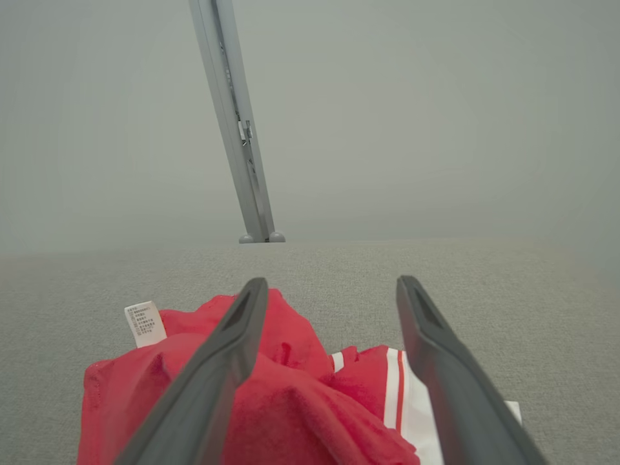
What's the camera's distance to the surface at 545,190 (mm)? 643mm.
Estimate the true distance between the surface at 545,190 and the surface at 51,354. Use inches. I get 33.1in.
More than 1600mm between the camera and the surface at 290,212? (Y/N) N
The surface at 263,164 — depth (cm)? Roughly 73.4cm.
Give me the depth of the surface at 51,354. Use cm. 30.9cm from the camera.
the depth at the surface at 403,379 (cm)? The camera is 20.4cm from the surface at 403,379.
